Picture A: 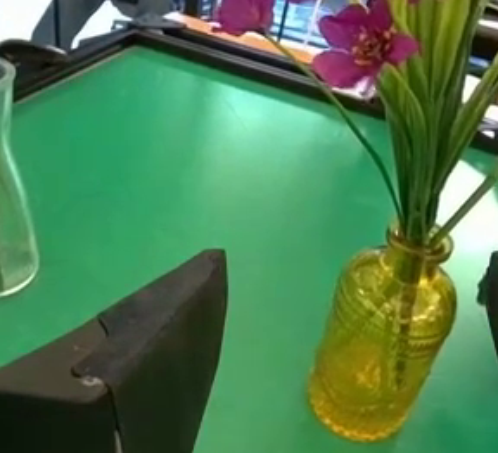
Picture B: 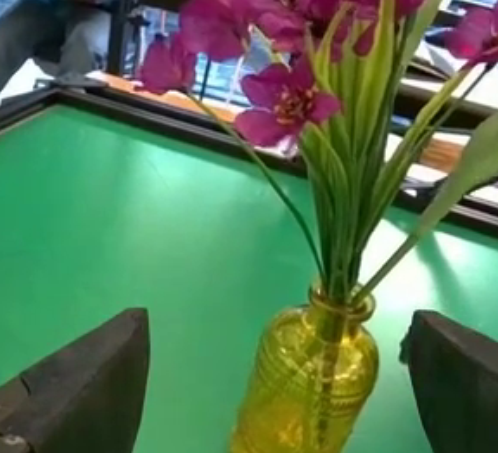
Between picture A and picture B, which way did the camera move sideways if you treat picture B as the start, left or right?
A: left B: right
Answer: A
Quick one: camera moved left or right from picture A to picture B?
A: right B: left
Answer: A
